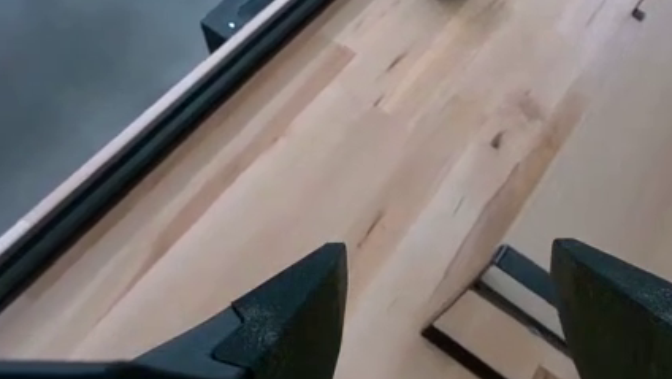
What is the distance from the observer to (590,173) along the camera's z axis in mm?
253

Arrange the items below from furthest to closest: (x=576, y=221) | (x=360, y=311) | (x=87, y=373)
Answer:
(x=360, y=311) > (x=576, y=221) > (x=87, y=373)

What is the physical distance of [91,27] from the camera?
4.848 ft

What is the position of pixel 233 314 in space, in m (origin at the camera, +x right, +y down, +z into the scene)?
(-0.014, 0.017, 0.074)

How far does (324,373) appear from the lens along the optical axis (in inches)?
3.44

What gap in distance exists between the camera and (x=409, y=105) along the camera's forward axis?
445 millimetres

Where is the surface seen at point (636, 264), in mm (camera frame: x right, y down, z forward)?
(145, 36, 233)

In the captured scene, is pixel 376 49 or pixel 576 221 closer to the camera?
pixel 576 221

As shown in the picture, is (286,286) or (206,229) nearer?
(286,286)

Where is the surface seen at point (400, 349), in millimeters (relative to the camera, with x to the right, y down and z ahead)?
(46, 112, 360)

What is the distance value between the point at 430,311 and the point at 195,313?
16.4cm

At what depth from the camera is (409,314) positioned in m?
0.370

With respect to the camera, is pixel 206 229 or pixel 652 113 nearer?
pixel 652 113

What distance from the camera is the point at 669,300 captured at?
0.227 feet

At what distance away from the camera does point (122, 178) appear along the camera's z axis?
39.5 cm

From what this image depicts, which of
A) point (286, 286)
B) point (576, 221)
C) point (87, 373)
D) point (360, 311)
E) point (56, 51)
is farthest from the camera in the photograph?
point (56, 51)

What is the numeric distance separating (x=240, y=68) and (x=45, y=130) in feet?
3.614

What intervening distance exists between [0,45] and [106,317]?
138.4cm

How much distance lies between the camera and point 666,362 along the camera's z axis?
0.205ft

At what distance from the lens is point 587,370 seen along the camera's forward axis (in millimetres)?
85

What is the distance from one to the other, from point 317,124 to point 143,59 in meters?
1.155

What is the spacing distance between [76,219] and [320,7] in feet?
0.900

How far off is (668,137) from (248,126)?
0.307 m
